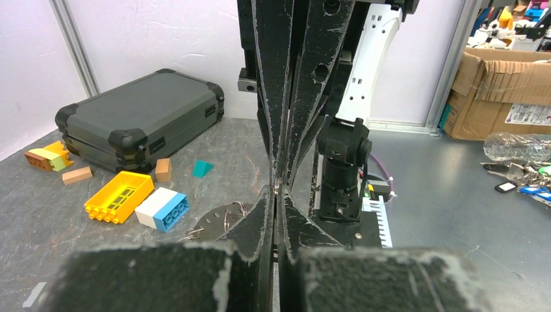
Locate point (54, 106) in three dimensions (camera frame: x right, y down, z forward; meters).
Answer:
(-0.629, -0.140, 0.775)

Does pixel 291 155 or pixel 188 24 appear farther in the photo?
pixel 188 24

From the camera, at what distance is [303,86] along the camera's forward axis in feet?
0.50

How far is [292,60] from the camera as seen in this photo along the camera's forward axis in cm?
15.3

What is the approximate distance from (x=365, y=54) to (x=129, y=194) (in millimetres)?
493

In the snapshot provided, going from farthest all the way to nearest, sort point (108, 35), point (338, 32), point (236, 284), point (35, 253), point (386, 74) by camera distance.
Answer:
point (108, 35)
point (386, 74)
point (35, 253)
point (338, 32)
point (236, 284)

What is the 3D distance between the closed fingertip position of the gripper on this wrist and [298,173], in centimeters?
45.1

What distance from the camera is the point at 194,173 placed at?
23.31 inches

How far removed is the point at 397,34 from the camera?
665 millimetres

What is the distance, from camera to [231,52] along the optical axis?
757mm

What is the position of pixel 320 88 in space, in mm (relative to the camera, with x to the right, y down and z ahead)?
(22, -37, 153)

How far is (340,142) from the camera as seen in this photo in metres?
0.46

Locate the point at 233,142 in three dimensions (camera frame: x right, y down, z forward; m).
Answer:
(-0.116, -0.036, 0.703)

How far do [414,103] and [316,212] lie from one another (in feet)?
1.51

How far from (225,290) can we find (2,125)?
90.0 cm

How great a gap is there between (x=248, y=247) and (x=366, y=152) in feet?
1.36

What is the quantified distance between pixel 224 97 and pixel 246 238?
792mm

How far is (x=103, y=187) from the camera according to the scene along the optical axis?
50.5 centimetres

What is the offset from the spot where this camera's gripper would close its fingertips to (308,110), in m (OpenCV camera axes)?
(0.018, -0.044, 0.007)

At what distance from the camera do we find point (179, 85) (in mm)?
733

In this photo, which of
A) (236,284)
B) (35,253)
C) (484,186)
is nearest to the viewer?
(236,284)

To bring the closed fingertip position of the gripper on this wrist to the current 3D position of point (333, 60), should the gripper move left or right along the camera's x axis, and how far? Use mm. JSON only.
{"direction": "right", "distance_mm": 30}

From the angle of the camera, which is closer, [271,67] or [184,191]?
[271,67]

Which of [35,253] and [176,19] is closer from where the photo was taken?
[35,253]

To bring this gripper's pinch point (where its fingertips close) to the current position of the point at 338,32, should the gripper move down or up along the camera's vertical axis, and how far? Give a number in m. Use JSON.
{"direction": "up", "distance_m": 0.081}

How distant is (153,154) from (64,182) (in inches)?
7.19

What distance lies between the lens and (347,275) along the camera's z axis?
0.104 feet
